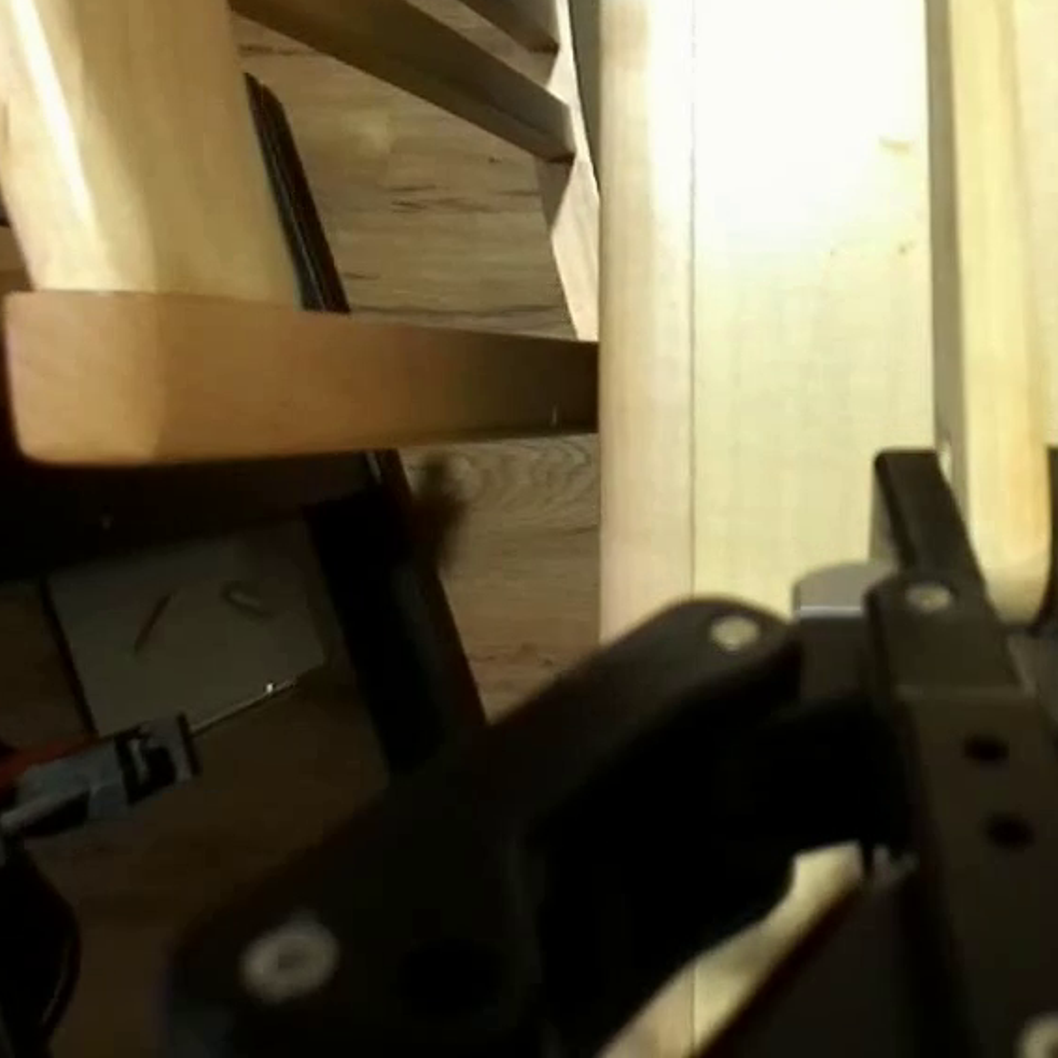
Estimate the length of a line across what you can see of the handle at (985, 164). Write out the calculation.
Real size ≈ 1.2 cm
Endpoints: (929, 169), (1024, 161)
Size in the image = sqrt((1024 - 929)^2 + (169 - 161)^2) = 95 px
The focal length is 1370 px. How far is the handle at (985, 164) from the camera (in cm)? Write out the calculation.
Distance from the camera = focal length * real size / size in the image = 1370 * 1.2 / 95 = 17.3 cm
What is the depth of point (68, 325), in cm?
25.3
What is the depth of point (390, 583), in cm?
109.8
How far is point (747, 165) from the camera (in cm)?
35.6
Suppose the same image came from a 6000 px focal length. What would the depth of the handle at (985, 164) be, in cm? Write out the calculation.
Distance from the camera = focal length * real size / size in the image = 6000 * 1.2 / 95 = 75.8 cm
